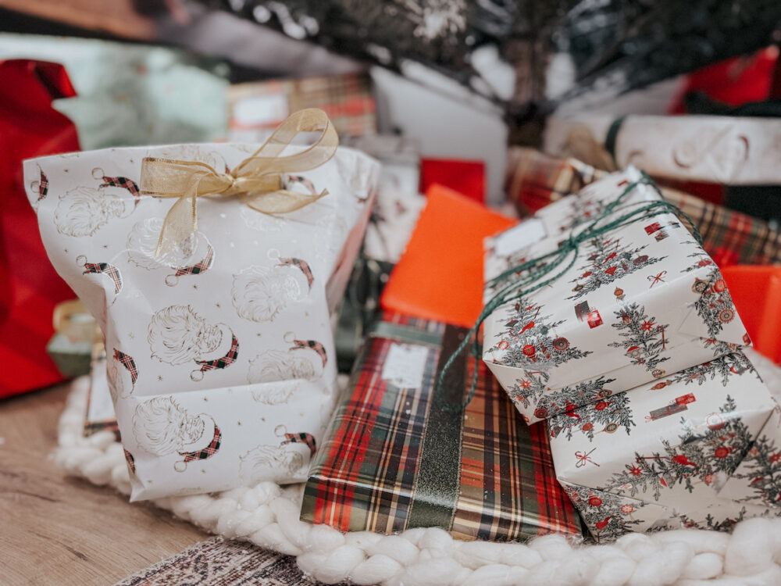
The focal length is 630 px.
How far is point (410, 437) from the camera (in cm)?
52.1
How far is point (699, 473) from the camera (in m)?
0.44
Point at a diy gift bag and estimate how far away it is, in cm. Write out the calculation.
Pixel: (212, 294)
Opposite edges: (203, 144), (225, 488)
Size in pixels = sqrt((225 - 203)^2 + (488 - 144)^2) = 345 px
Actual size: about 28.0 cm
Distance = focal length * actual size / size in pixels = 630 * 28.0 / 345 = 51.1 cm
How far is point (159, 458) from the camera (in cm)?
50.4
